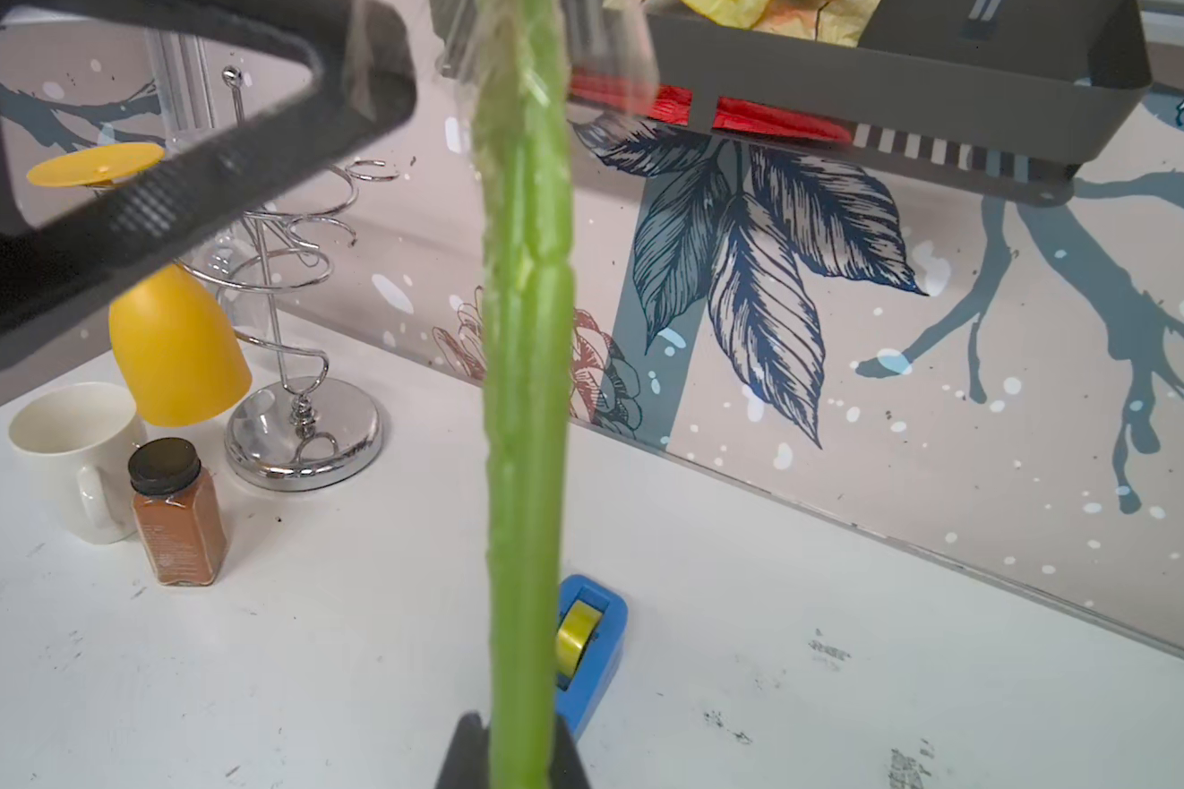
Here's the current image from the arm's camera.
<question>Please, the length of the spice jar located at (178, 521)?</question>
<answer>10.8 cm</answer>
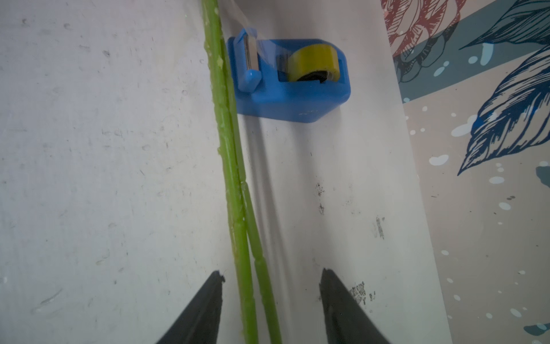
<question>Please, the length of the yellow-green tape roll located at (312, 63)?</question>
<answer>4.2 cm</answer>
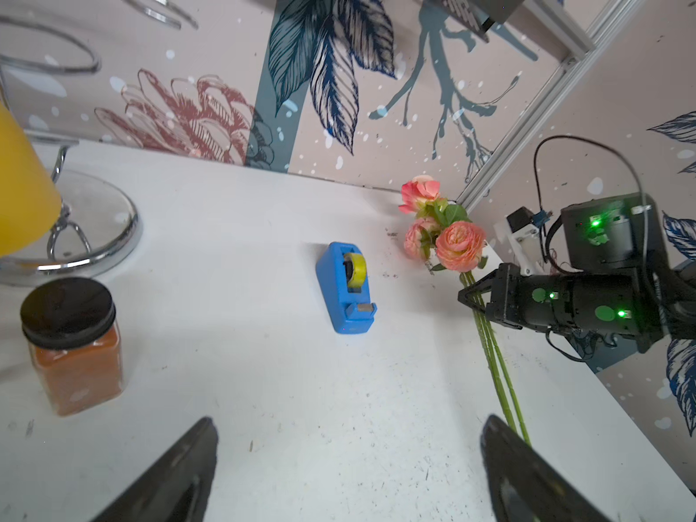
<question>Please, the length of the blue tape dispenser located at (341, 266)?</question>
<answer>12.1 cm</answer>
